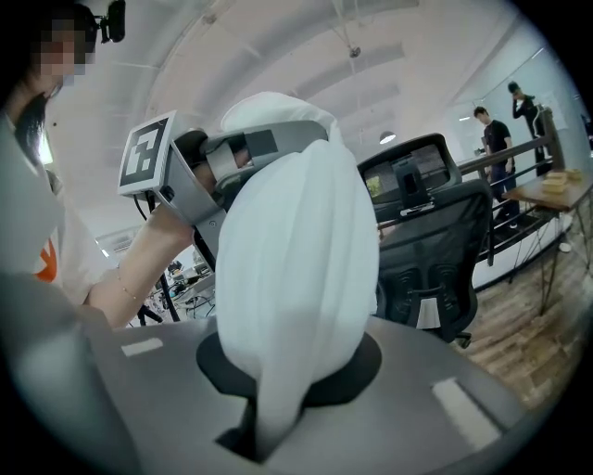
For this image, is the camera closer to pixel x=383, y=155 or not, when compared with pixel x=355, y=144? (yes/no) Yes.
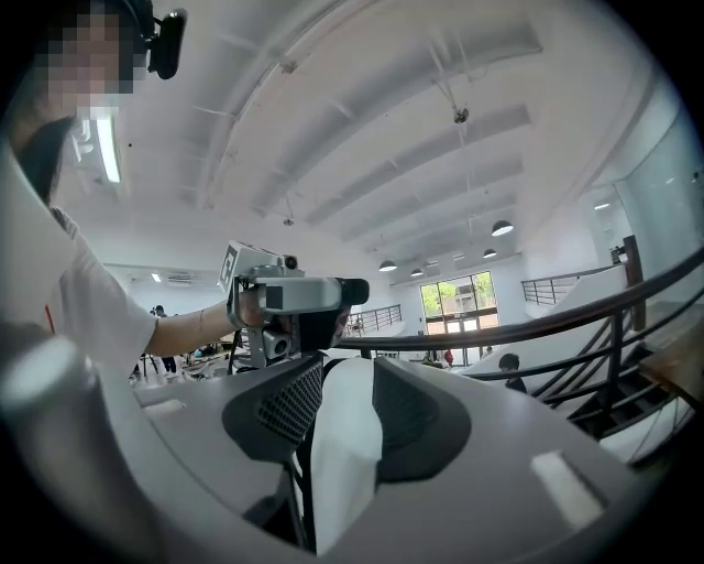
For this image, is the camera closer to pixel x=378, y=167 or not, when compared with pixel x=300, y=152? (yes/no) No.
